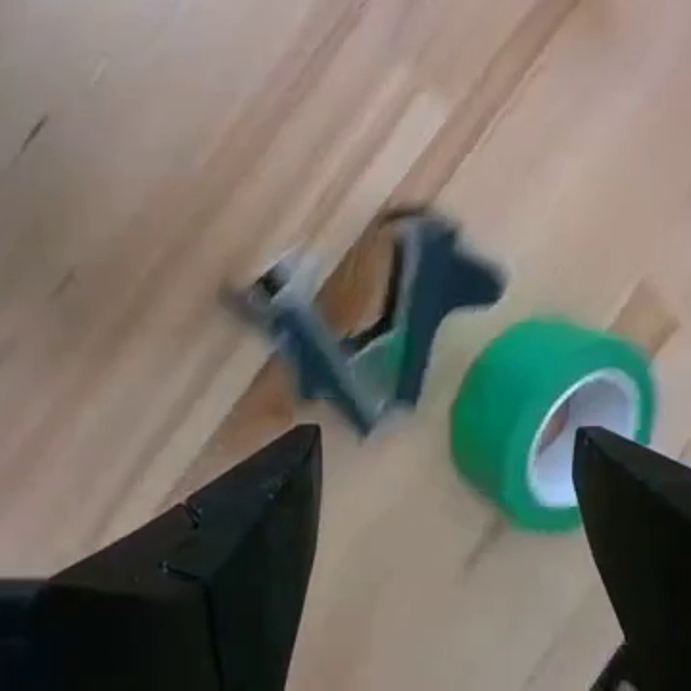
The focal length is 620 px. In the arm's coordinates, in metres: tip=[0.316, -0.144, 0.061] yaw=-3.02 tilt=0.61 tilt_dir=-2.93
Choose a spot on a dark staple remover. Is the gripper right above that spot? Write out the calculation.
Dark staple remover: at (375, 334)
Where the gripper would land: (336, 394)
Offset right in the image ≈ 0.012 m
Offset up in the image ≈ 0.012 m
Image right, in the arm's axes = (cos(yaw), sin(yaw)) = (cos(-3.02), sin(-3.02)) = (-0.993, -0.121)
Image up, in the arm's axes = (-sin(yaw), cos(yaw)) = (0.121, -0.993)
Move = offset right · image right + offset up · image up = 0.012 · (-0.993, -0.121) + 0.012 · (0.121, -0.993) = (-0.010, -0.013) m
Goal = tip + move = (0.316, -0.144) + (-0.010, -0.013) = (0.306, -0.157) m
Distance to move = √((-0.010)² + (-0.013)²) = 0.016 m
Lined up (within 0.02 m)? 0.016 < 0.02, so yes
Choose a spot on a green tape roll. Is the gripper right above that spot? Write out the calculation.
Green tape roll: at (551, 417)
Where the gripper would land: (336, 394)
Offset right in the image ≈ 0.069 m
Offset up in the image ≈ -0.022 m
Image right, in the arm's axes = (cos(yaw), sin(yaw)) = (cos(-3.02), sin(-3.02)) = (-0.993, -0.121)
Image up, in the arm's axes = (-sin(yaw), cos(yaw)) = (0.121, -0.993)
Move = offset right · image right + offset up · image up = 0.069 · (-0.993, -0.121) + (-0.022) · (0.121, -0.993) = (-0.071, 0.013) m
Goal = tip + move = (0.316, -0.144) + (-0.071, 0.013) = (0.245, -0.131) m
Distance to move = √((-0.071)² + 0.013²) = 0.072 m
Lined up (within 0.02 m)? 0.072 ≥ 0.02, so no
